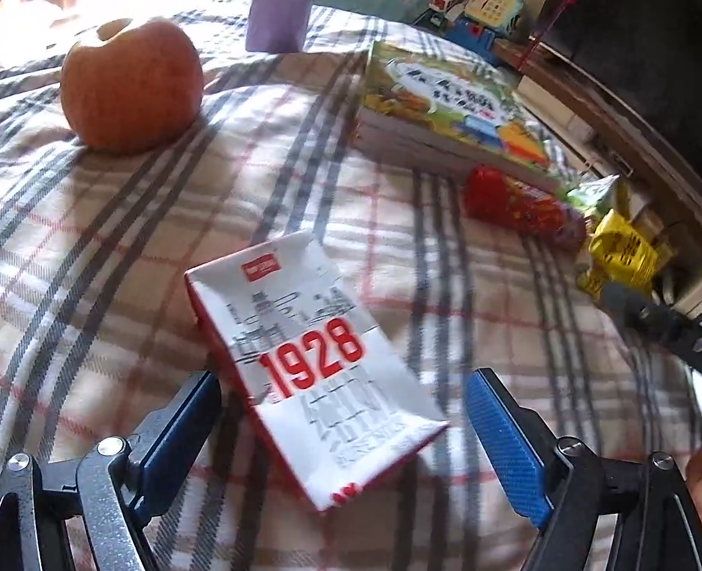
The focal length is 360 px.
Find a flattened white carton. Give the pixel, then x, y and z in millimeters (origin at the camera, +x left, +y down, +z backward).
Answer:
[315,365], at (10, 23, -104)

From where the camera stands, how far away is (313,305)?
11.5cm

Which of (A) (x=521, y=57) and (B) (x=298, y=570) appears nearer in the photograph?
(B) (x=298, y=570)

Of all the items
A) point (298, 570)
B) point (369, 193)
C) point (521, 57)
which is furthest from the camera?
point (521, 57)

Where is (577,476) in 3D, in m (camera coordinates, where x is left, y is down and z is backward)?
(-0.051, 0.043, -0.062)

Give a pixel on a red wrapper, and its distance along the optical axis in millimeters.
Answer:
(522, 207), 205 millimeters

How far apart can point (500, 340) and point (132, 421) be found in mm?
160

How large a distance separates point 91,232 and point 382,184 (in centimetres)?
16.3

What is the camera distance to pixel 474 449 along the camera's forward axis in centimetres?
12.7

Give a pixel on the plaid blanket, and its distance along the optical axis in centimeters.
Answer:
(62, 253), 12.6 centimeters

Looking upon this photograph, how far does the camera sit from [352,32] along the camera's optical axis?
1.203 ft

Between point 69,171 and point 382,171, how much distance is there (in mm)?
192

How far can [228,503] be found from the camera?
0.099m

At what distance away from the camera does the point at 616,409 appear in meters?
0.154

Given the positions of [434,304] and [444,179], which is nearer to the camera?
[434,304]

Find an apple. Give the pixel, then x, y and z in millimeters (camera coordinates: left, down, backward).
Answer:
[132, 83], at (115, -107, -145)

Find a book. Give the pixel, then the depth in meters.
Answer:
(446, 117), 0.236 meters

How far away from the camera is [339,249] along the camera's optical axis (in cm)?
17.0

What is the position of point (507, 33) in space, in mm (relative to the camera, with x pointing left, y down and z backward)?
(-622, -976, -1073)

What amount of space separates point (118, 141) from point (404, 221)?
17.0 centimetres

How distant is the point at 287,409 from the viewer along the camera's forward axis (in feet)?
0.310

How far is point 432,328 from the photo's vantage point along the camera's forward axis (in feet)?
0.517
